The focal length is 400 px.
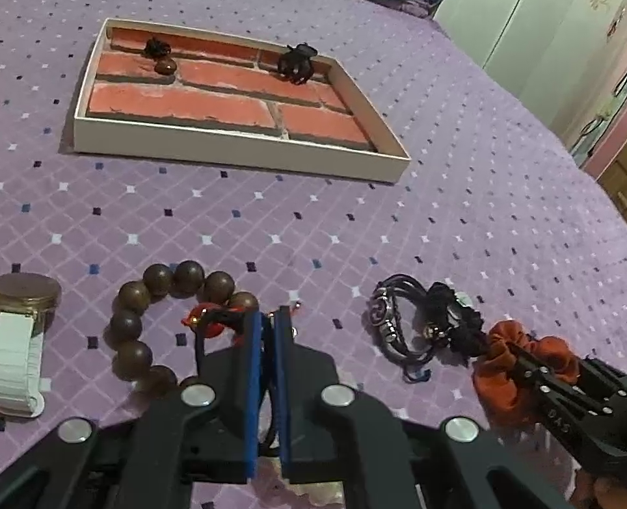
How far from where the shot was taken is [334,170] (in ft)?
1.27

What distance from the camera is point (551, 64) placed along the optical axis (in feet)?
5.50

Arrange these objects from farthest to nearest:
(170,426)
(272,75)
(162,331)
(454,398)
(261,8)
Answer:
(261,8), (272,75), (454,398), (162,331), (170,426)

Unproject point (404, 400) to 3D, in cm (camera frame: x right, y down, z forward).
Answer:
(6.3, 9.9, 25.5)

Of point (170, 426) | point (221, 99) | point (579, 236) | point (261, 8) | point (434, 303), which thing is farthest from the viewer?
point (261, 8)

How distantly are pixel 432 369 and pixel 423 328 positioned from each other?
0.03m

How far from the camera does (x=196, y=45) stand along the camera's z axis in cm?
45.6

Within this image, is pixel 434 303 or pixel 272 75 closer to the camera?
pixel 434 303

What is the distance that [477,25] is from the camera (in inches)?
54.02

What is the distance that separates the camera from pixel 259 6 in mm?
703

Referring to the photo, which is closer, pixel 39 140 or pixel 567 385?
pixel 567 385

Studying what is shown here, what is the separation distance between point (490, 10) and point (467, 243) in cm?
146.8

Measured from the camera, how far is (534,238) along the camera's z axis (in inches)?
18.58

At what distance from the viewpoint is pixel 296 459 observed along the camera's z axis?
0.227 ft

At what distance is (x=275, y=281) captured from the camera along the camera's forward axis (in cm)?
27.7

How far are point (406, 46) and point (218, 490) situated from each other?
97.7 centimetres

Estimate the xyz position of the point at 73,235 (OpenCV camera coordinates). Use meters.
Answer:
(-0.159, -0.010, 0.233)

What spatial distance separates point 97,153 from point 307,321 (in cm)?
21.5

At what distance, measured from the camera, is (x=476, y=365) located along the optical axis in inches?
11.69

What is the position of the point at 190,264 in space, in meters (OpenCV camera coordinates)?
(-0.075, 0.007, 0.239)

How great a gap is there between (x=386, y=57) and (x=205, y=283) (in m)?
0.68

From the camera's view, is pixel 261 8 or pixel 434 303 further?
pixel 261 8

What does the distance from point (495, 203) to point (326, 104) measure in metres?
0.26
